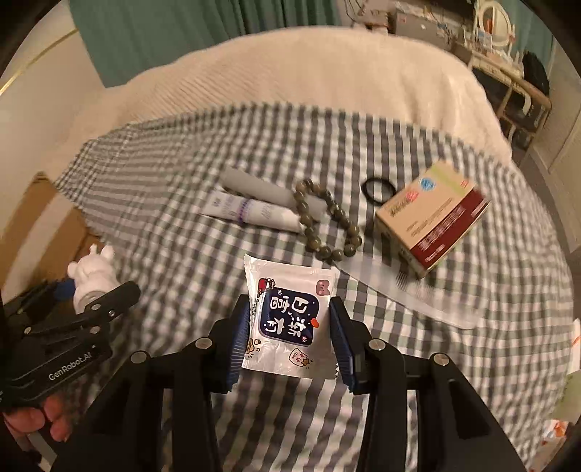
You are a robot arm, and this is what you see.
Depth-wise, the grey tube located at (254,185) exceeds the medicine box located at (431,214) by 61mm.
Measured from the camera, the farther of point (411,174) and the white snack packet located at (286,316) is point (411,174).
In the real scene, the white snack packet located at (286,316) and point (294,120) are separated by 246mm, point to point.
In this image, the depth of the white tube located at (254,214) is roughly 210mm.
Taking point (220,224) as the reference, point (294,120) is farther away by 35mm.
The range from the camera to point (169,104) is 340mm.
